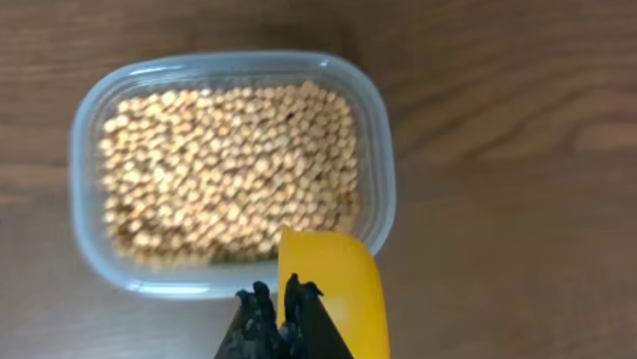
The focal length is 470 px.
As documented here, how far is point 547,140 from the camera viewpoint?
0.34 meters

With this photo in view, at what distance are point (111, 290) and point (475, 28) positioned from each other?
30.1 cm

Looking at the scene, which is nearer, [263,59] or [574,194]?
[263,59]

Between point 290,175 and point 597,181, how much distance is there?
226 mm

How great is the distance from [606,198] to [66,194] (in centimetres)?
36.1

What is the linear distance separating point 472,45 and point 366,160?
14.0cm

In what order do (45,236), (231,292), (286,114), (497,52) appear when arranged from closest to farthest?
(231,292) → (286,114) → (45,236) → (497,52)

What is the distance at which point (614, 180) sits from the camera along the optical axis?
344 mm

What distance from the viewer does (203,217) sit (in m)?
0.24

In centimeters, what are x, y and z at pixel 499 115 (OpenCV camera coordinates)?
(12.3, -4.4, 33.3)

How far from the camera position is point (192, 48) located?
0.983 feet

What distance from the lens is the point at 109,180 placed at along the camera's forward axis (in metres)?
0.23

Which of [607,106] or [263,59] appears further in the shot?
[607,106]

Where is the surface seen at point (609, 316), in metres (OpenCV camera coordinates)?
(0.192, 0.091, 0.336)

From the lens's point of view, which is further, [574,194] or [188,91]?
[574,194]

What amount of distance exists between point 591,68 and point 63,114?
14.33 inches

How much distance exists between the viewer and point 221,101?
0.25 metres

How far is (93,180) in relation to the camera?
0.22 m

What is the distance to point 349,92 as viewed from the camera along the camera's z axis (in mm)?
248

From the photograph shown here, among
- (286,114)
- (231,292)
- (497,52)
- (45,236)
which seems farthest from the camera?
(497,52)

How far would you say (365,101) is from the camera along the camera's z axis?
0.799ft

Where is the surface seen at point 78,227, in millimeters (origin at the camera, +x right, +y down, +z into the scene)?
(-117, 24, 216)

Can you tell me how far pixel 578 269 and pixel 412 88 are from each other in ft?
0.54
